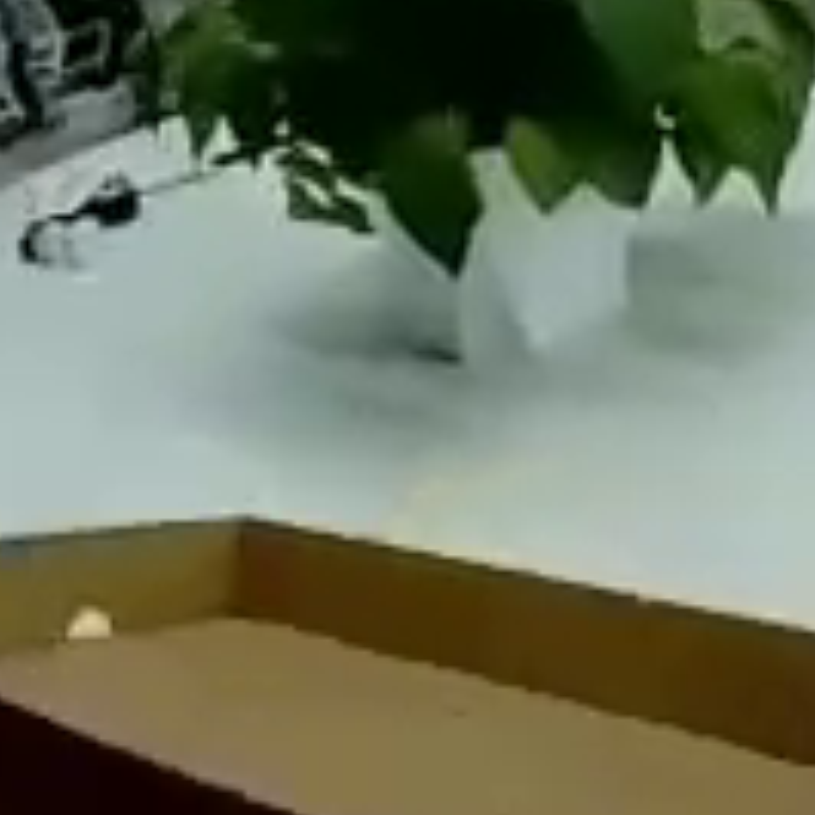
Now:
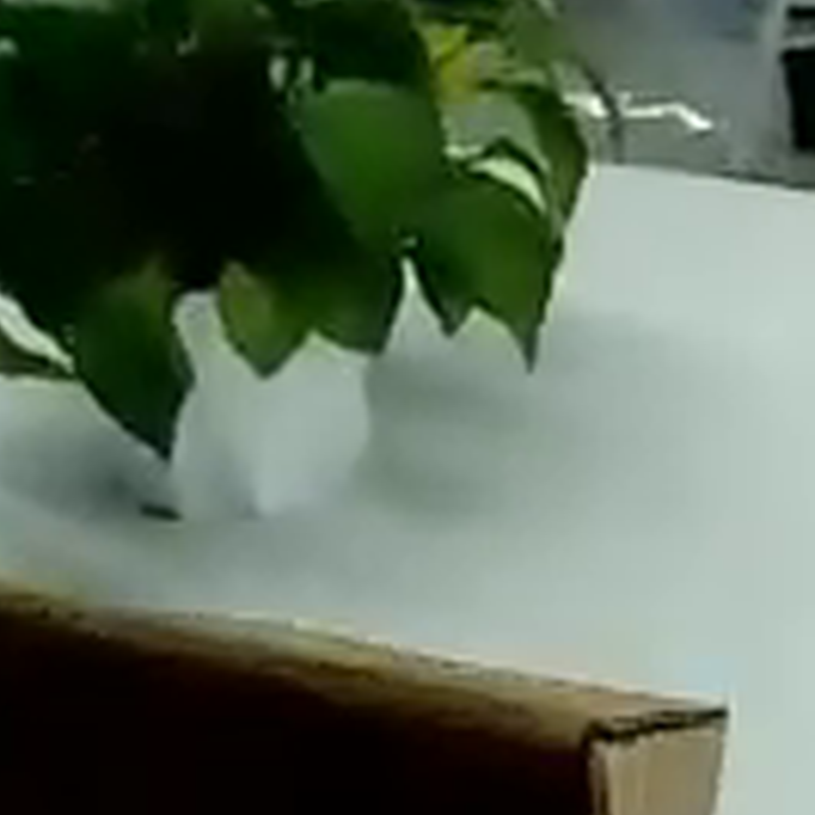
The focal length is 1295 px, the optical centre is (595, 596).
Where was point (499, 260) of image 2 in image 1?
[748, 125]
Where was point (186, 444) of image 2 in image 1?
[471, 279]
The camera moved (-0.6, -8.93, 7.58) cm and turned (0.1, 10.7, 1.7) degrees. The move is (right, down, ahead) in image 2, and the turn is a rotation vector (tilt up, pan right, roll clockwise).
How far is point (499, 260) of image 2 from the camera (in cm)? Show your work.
Same point in image 1: (748, 125)
Lens distortion: too large to triangulate
Depth ≈ 53.4 cm
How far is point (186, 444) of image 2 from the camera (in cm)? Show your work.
Same point in image 1: (471, 279)
Lens distortion: too large to triangulate
Depth ≈ 59.2 cm
